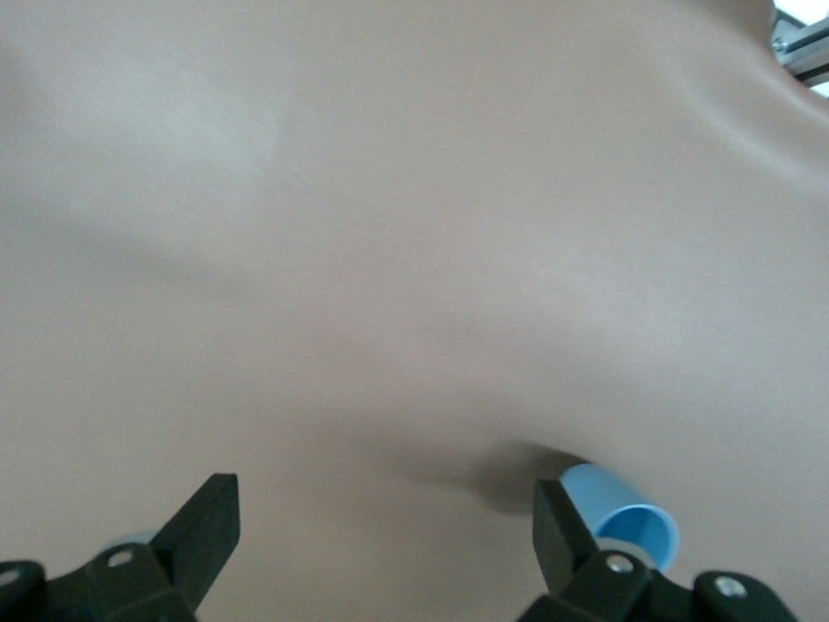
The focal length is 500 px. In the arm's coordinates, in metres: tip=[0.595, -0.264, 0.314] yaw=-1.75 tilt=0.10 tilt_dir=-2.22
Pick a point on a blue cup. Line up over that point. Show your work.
Blue cup: at (614, 511)
Going straight down, the gripper lands at: (377, 338)
Offset right in the picture ≈ 0.192 m
Offset up in the picture ≈ -0.136 m
Picture right, in the arm's axes = (cos(yaw), sin(yaw)) = (cos(-1.75), sin(-1.75)) = (-0.178, -0.984)
Picture up, in the arm's axes = (-sin(yaw), cos(yaw)) = (0.984, -0.178)
Move = offset right * picture right + offset up * picture up = 0.192 * (-0.178, -0.984) + (-0.136) * (0.984, -0.178) = (-0.168, -0.165) m
Target = tip + move = (0.595, -0.264) + (-0.168, -0.165) = (0.427, -0.429) m
Distance to move = sqrt((-0.168)^2 + (-0.165)^2) = 0.235 m
Already lined up (within 0.02 m)? 0.235 >= 0.02, so no
